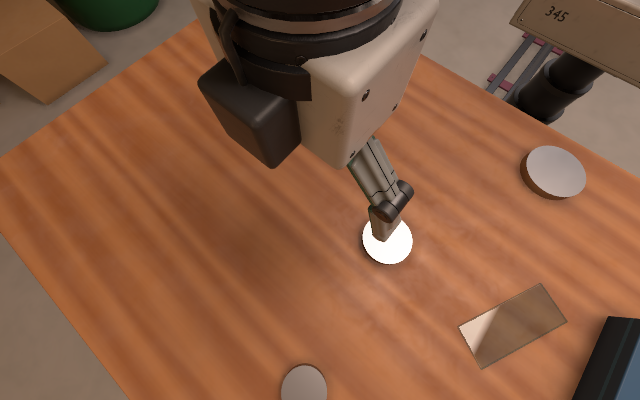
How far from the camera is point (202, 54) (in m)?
0.509

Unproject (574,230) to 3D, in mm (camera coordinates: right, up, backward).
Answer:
(385, -46, -388)

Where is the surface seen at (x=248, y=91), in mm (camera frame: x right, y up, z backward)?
(-25, 38, -90)

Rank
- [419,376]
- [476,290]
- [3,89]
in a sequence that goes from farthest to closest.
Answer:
[3,89]
[476,290]
[419,376]

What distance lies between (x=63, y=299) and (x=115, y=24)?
192.4cm

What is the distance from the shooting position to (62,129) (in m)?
0.452

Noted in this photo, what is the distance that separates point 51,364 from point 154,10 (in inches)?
78.71

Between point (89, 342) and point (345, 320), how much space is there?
0.342 metres

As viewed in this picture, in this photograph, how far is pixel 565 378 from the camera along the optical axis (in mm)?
325

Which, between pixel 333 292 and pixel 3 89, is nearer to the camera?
pixel 333 292

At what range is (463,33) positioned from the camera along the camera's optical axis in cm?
159.5

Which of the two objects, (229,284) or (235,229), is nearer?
(229,284)

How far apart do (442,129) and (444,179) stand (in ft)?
0.316

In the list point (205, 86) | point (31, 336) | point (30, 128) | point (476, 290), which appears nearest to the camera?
point (205, 86)

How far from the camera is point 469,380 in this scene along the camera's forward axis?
325 millimetres

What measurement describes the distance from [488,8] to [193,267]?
2.263 metres

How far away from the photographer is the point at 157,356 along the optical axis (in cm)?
33.5

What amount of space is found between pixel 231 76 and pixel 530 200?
48.2 cm

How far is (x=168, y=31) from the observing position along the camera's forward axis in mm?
1611

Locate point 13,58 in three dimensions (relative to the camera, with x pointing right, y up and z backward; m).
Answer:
(-1.453, 0.671, -1.216)

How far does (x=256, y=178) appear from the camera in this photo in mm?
419

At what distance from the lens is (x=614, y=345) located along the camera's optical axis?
0.317 metres

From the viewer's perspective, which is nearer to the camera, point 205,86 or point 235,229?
point 205,86
